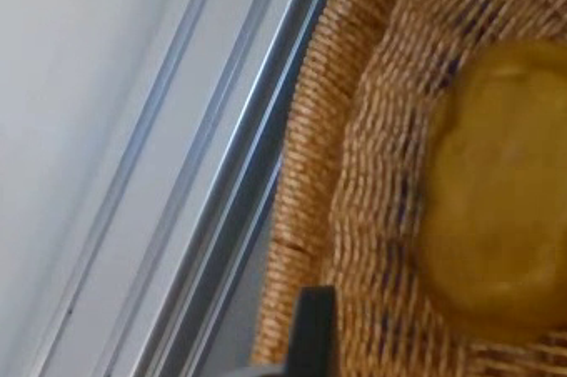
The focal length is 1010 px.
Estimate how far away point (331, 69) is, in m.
0.314
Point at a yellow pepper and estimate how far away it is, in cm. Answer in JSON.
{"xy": [522, 224], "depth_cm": 29.2}
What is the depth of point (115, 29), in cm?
45.8
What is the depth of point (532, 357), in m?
0.331
